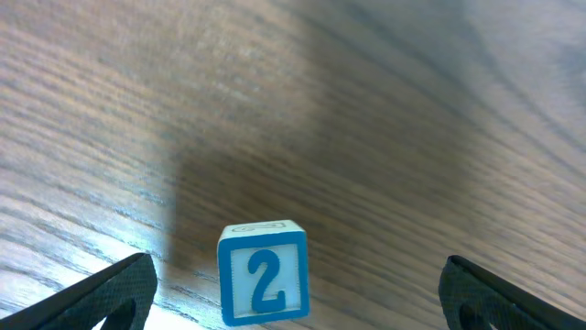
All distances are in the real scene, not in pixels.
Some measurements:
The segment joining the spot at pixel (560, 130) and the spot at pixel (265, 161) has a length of 6 inches.
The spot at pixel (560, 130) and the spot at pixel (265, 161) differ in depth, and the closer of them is the spot at pixel (265, 161).
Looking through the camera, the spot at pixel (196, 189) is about 5 inches away.
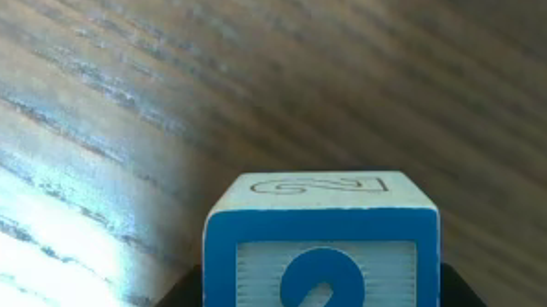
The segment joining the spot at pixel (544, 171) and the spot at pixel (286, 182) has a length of 2 inches.
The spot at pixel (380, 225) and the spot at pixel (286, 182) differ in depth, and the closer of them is the spot at pixel (380, 225).
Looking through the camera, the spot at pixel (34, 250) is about 4 inches away.
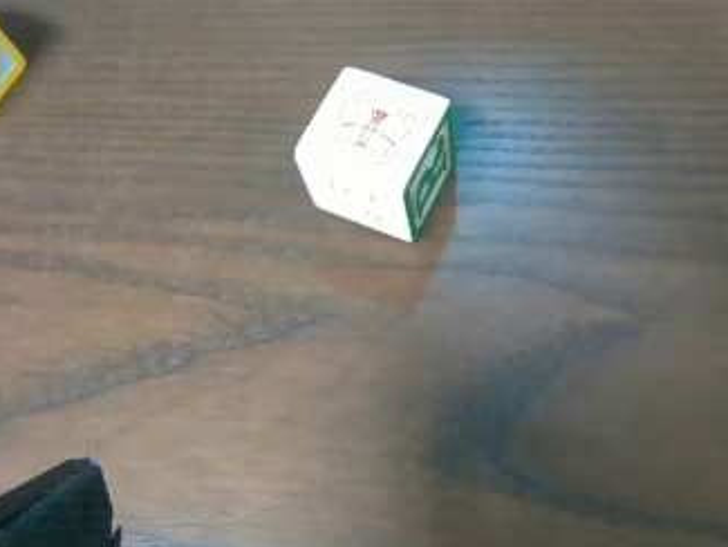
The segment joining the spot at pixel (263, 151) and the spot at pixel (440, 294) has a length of 3 inches.
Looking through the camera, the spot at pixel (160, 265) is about 8 inches away.
